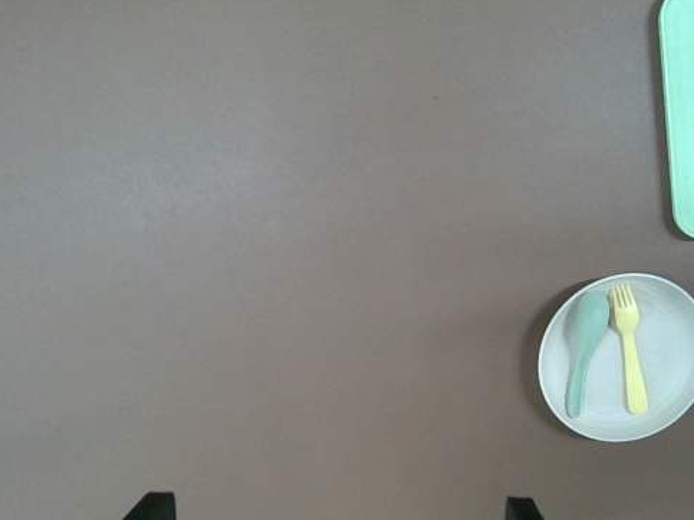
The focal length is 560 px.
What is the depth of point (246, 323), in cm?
63.8
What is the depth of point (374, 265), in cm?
62.6
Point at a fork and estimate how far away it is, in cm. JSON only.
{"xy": [625, 309], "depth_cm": 62.4}
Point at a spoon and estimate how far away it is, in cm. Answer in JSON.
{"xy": [591, 326], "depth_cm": 62.4}
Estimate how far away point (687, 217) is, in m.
0.617
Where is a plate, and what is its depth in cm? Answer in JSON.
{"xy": [674, 333], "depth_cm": 64.4}
